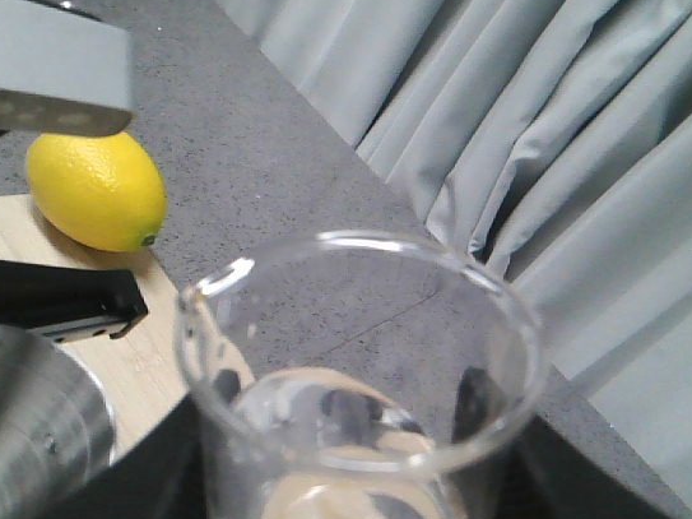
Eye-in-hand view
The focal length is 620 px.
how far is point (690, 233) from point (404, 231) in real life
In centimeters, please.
I'd say 25.9 centimeters.
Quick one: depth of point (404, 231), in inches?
About 25.1 inches from the camera.
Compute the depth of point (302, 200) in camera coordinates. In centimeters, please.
I'd say 57.5 centimeters.
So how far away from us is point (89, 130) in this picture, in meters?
The depth is 0.154 meters.
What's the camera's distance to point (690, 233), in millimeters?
It's 550 millimeters away.
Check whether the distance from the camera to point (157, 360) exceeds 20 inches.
No.
